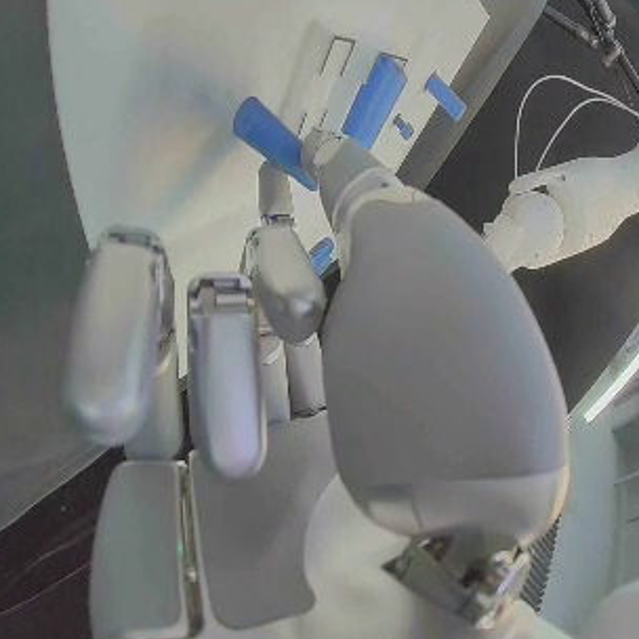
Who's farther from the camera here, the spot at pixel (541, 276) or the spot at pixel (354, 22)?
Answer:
the spot at pixel (541, 276)
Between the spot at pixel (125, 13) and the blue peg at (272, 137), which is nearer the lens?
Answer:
the spot at pixel (125, 13)
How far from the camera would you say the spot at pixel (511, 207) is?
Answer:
31.8 centimetres
